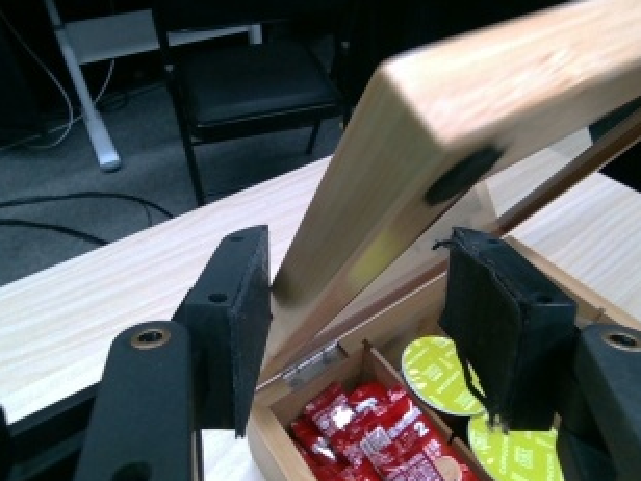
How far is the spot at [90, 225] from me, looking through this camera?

roughly 1425 millimeters

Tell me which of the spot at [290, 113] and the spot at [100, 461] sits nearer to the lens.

the spot at [100, 461]

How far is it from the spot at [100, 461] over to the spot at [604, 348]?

roughly 65 millimeters

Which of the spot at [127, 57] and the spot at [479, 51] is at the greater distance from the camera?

the spot at [127, 57]

